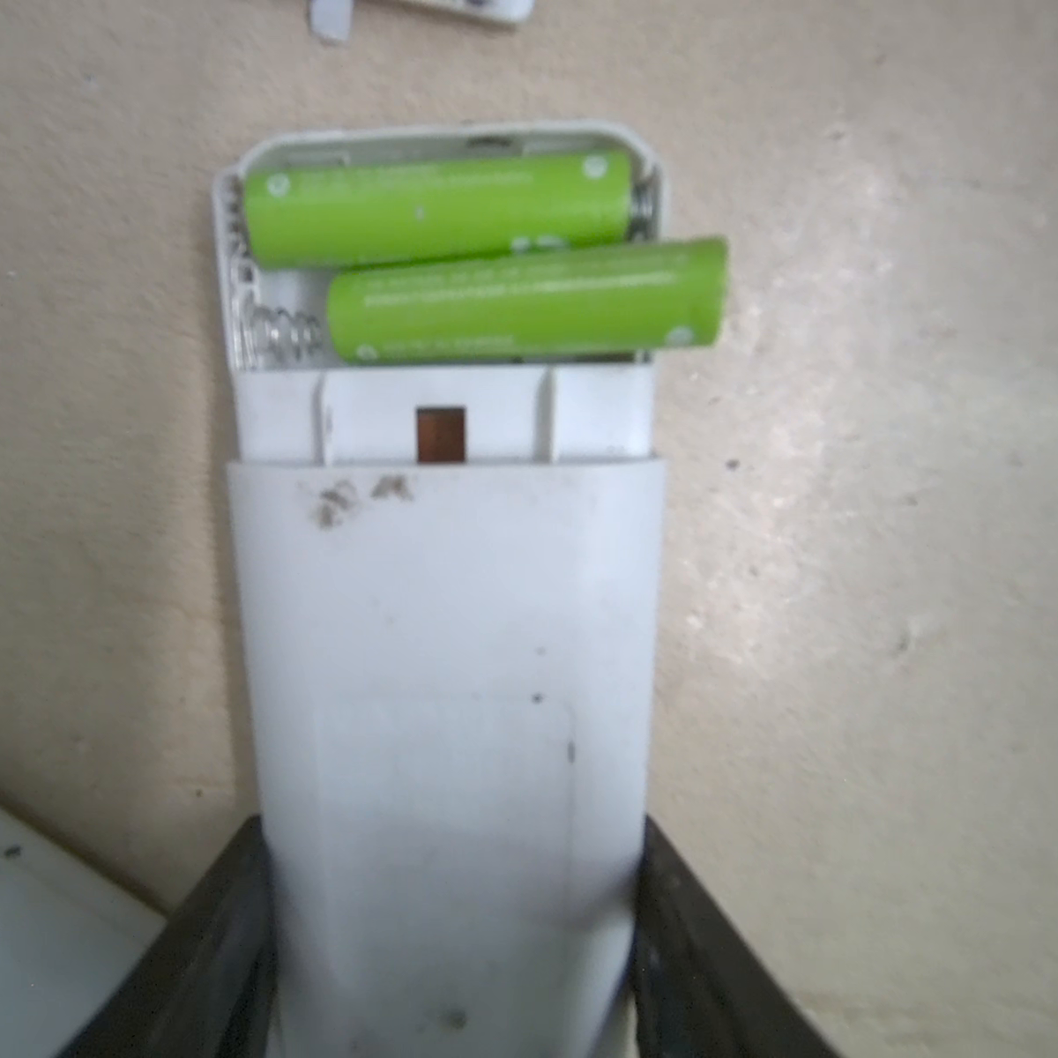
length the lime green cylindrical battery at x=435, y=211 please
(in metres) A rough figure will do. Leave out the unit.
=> 0.04
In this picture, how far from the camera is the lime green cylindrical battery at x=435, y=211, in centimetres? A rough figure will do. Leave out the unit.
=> 6
